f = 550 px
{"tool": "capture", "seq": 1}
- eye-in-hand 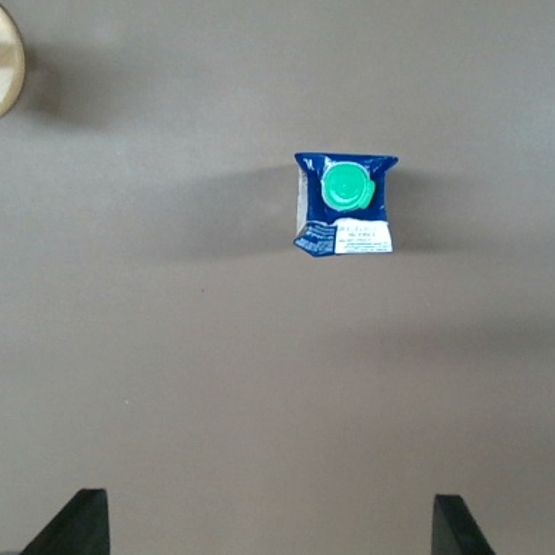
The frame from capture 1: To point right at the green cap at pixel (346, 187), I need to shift 1.5 inches right and 5.1 inches up.
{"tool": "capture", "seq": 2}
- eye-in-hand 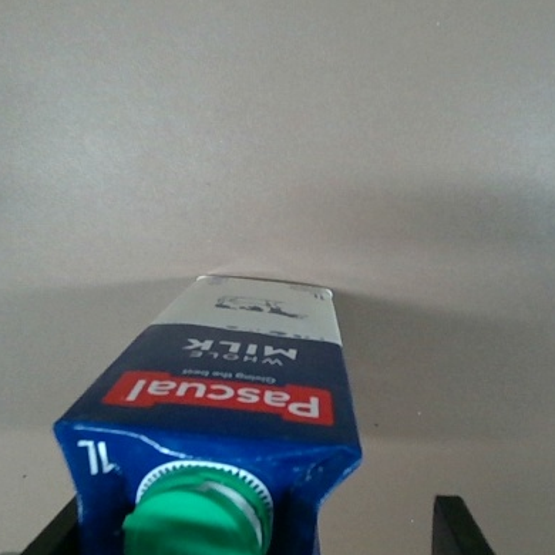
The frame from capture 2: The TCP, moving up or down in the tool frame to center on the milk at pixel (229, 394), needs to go 1.7 inches up.
